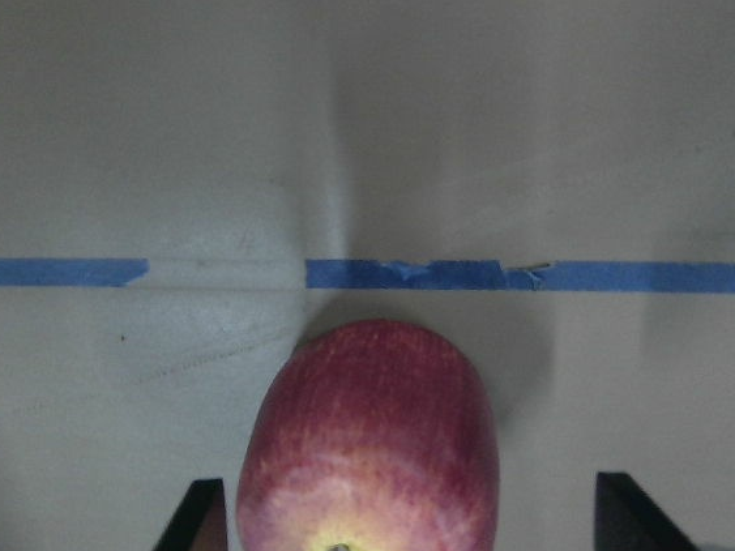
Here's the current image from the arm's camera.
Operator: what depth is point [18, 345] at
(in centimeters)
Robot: 20.7 cm
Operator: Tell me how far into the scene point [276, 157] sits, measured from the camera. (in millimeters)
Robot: 172 mm
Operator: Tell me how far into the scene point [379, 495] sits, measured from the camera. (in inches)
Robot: 5.5 in
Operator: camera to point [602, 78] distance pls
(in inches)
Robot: 6.2 in
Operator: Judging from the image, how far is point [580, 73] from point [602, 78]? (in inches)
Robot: 0.2 in
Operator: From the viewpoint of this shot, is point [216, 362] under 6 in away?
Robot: No
